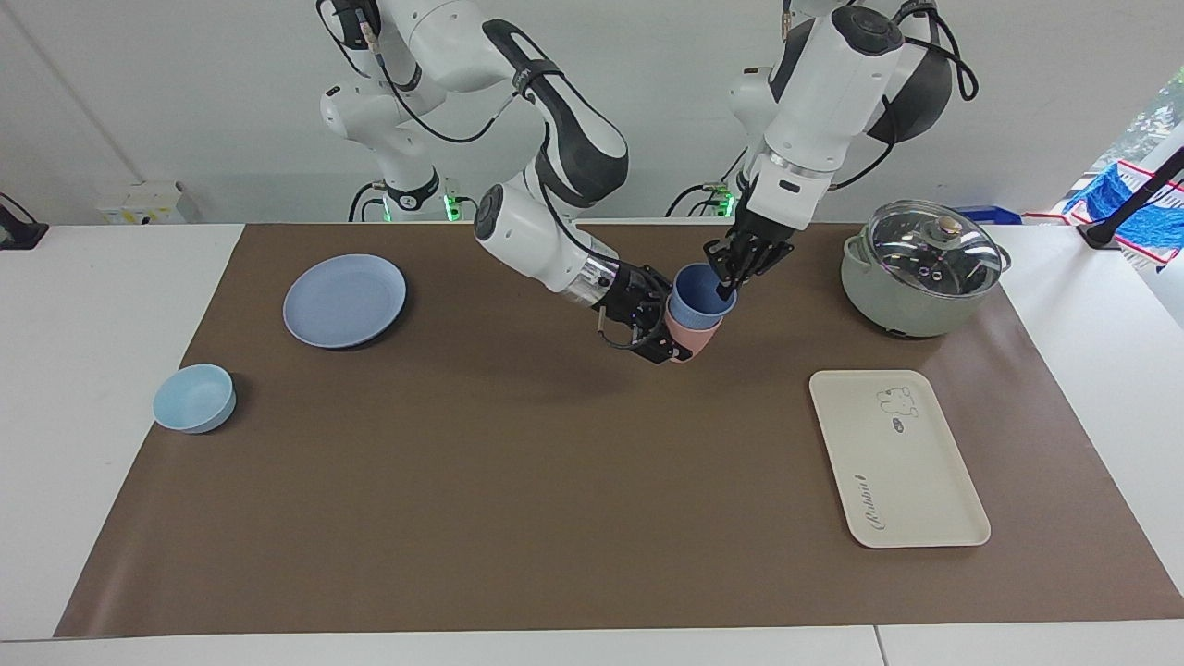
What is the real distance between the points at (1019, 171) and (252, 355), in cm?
241.0
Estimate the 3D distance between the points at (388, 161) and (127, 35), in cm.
91.6
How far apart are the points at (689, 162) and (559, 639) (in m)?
1.553
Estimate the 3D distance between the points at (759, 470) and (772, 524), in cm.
8.7
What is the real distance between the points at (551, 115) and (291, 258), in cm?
76.2
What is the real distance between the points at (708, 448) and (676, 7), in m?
1.181
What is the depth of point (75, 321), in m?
1.065
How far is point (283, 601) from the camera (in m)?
0.796
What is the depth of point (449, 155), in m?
1.841
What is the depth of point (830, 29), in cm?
50.8
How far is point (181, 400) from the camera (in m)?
0.963
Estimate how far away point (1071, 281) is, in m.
1.181
